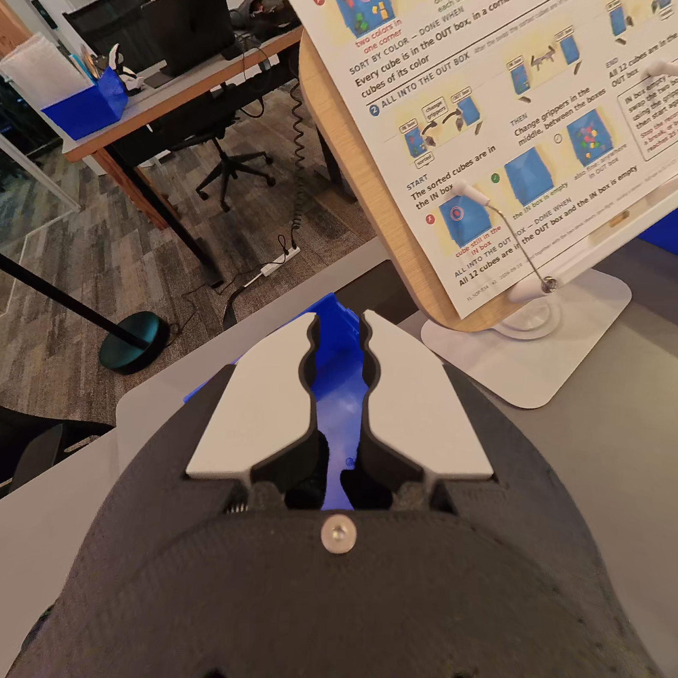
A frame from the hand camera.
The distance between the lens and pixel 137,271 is 205.8 cm.
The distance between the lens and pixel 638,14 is 20.3 cm.
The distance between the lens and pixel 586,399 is 30.8 cm.
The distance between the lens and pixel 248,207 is 213.1 cm.
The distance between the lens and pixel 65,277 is 228.6 cm.
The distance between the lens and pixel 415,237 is 19.3 cm.
